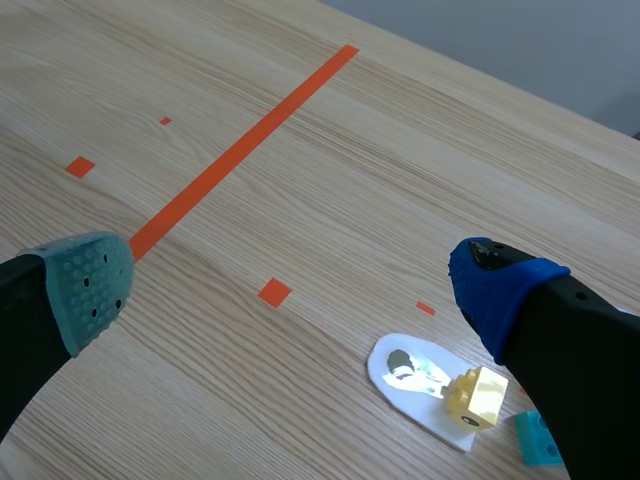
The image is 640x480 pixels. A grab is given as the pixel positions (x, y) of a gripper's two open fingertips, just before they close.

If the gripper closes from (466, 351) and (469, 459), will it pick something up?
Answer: Yes

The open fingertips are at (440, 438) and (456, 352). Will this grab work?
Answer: Yes

